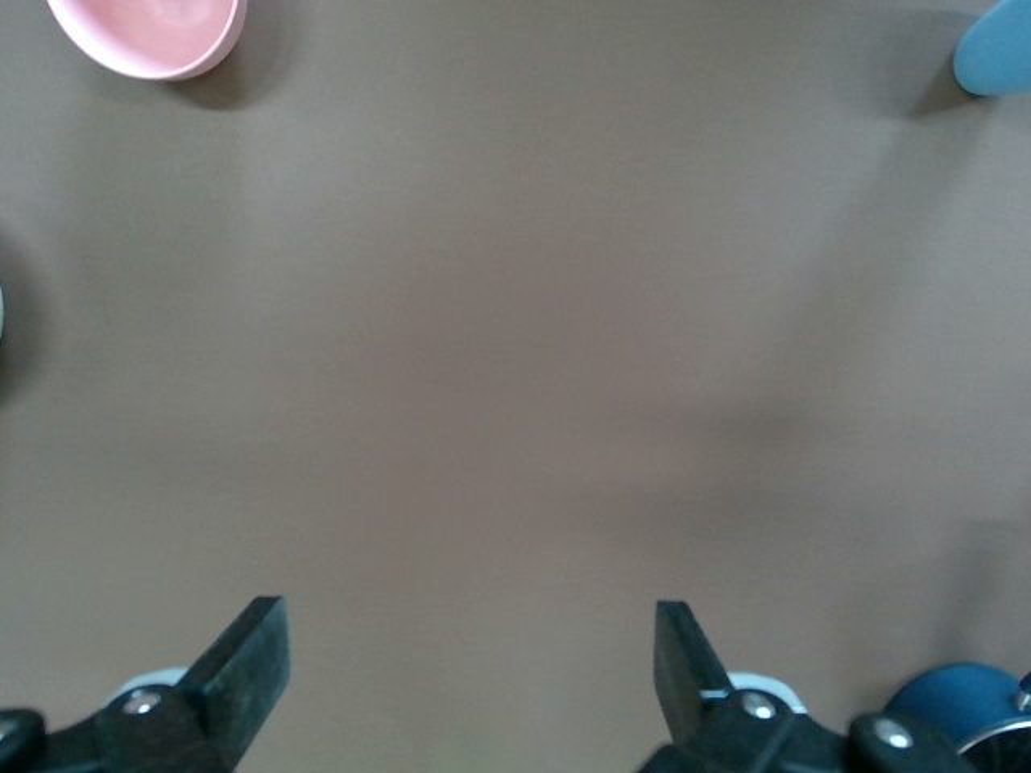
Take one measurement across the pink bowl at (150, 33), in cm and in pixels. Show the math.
Real size ≈ 11.1 cm
Edges: (71, 40), (237, 40)
Size in pixels = 237 − 71 = 166 px
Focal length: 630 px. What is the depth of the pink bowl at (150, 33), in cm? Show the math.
Depth = focal length × real size / size in pixels = 630 × 11.1 / 166 = 42.1 cm
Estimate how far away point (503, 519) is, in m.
0.56
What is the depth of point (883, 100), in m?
0.49
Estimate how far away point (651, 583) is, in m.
0.58
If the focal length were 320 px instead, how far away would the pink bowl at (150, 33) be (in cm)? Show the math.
Depth = focal length × real size / size in pixels = 320 × 11.1 / 166 = 21.4 cm
